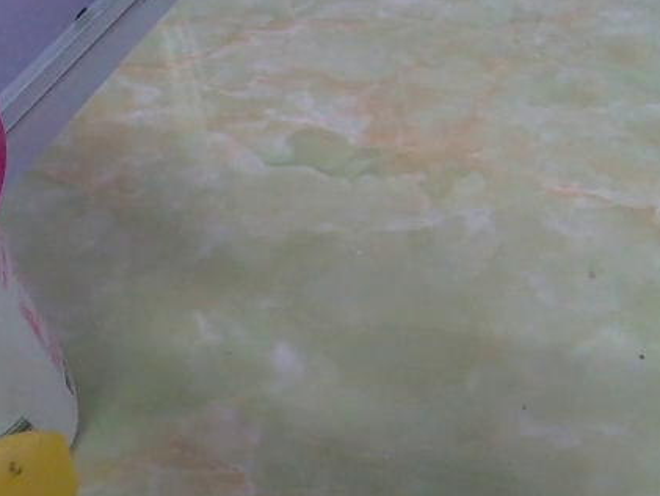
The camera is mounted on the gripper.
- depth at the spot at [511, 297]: 20.1 centimetres.
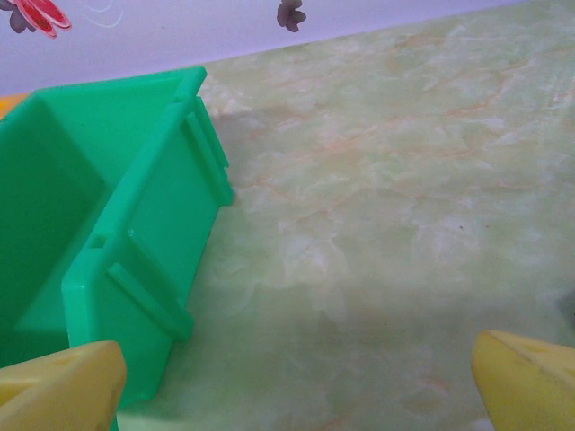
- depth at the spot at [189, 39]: 41.2 centimetres.
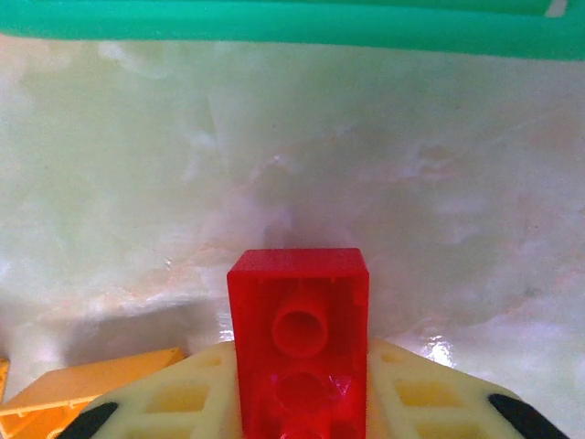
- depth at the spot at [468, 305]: 10.0 centimetres.
